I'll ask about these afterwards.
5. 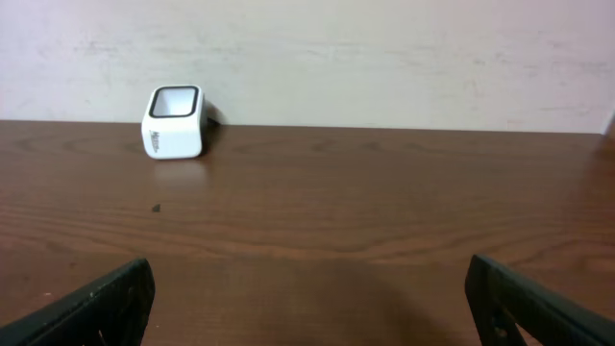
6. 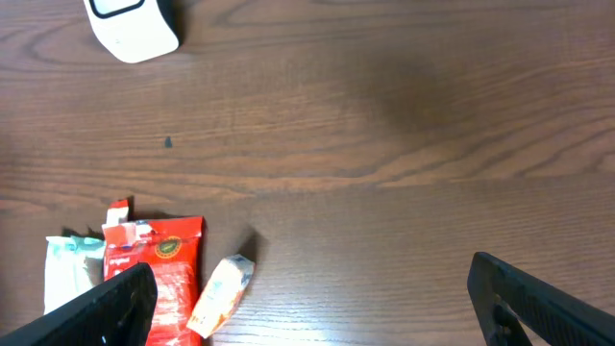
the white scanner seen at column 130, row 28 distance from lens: 37.6cm
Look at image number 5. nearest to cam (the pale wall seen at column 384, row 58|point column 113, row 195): Point column 113, row 195
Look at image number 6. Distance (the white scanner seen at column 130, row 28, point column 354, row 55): 27.5cm
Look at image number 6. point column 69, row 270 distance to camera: 35.9cm
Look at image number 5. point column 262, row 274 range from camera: 30.6cm
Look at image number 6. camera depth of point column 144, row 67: 42.6cm
